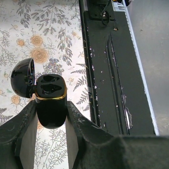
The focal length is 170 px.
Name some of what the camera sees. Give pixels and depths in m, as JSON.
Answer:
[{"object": "charging case", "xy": [51, 99], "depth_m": 0.113}]

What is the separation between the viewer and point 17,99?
0.33m

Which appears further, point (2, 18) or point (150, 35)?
point (150, 35)

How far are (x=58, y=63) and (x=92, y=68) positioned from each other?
83 mm

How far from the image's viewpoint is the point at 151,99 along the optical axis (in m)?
0.42

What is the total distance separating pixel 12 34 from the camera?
1.260 feet

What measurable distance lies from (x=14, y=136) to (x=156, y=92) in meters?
0.41

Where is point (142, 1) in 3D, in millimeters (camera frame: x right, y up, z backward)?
(172, 252, -553)

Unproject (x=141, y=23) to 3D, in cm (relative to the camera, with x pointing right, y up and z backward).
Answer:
(15.6, 17.0, -51.2)

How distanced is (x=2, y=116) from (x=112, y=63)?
0.28m

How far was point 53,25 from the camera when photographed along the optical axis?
0.43 meters

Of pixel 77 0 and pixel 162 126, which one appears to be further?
pixel 77 0

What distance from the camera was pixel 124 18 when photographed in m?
0.50

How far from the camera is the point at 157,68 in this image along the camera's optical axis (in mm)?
463

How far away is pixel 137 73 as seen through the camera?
0.44m

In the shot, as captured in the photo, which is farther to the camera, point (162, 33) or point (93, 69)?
point (162, 33)

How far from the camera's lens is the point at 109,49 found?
443 millimetres

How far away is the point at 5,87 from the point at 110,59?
25.6 centimetres
